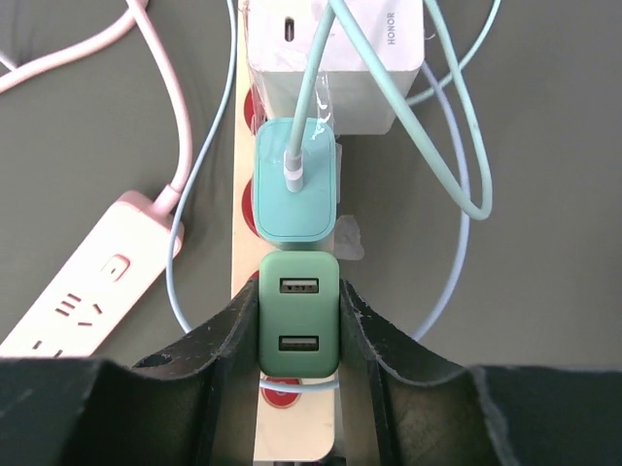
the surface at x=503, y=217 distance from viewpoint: 218 millimetres
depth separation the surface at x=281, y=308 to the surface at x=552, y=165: 90 millimetres
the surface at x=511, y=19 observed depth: 203 millimetres
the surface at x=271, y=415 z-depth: 177 millimetres
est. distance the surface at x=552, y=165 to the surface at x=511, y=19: 82 millimetres
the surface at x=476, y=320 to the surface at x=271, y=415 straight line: 132 millimetres
